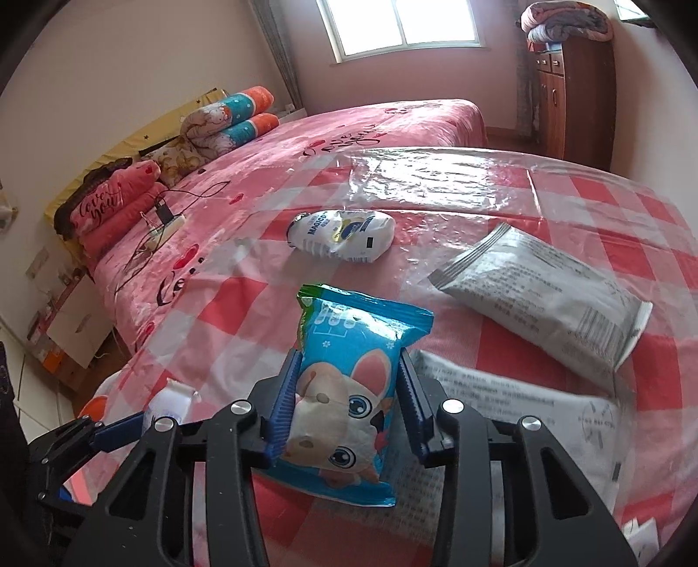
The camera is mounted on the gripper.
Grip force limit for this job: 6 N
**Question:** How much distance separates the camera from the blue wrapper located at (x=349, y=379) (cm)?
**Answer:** I'd estimate 10.2 cm.

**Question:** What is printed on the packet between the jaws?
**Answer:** It has a cartoon animal face with big blue eyes.

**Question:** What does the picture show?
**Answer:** A black and blue gripper is around a small snack packet above a checked, plastic-covered surface with other packets on it, in a bedroom.

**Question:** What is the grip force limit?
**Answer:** 6 N

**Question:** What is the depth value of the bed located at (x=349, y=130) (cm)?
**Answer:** Estimated at 92.4 cm.

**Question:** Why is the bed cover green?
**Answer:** The bed cover isn't green; it's pink.

